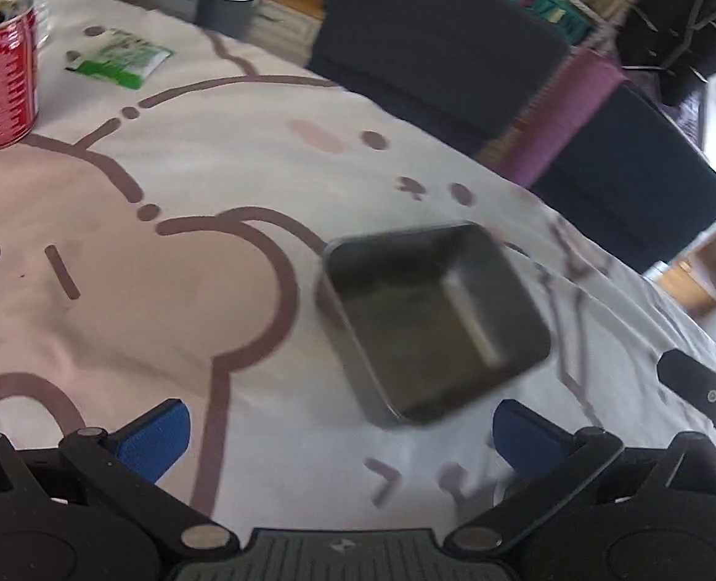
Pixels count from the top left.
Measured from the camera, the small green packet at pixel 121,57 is 31.1cm away.
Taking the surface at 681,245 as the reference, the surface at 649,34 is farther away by 42.8cm.
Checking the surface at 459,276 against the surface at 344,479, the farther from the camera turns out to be the surface at 459,276.
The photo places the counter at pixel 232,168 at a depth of 29.8cm.
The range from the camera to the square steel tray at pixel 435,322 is 30.2cm.
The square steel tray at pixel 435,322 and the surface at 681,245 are 89.6cm apart.
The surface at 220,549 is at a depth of 5.6cm.
